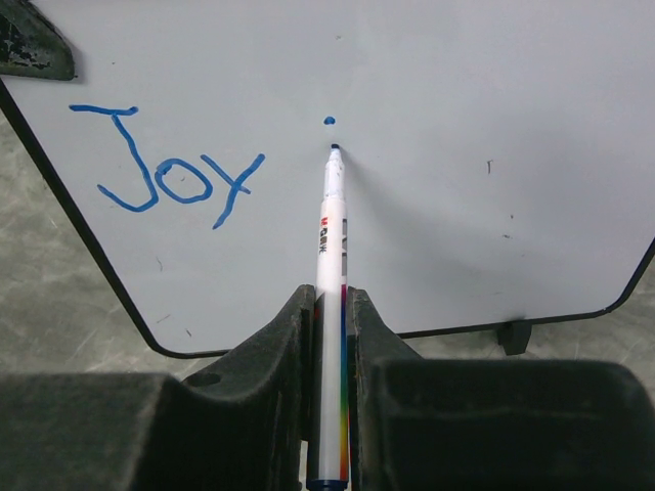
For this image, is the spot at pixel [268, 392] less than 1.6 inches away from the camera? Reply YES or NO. NO
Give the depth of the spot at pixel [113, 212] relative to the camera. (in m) about 0.202 metres
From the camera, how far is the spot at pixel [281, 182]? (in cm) about 19.5 centimetres
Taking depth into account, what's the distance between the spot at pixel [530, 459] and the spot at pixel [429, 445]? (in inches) about 0.3 inches
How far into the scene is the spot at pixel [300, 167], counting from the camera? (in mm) about 189 millimetres
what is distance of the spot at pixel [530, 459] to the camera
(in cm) about 3.0 centimetres
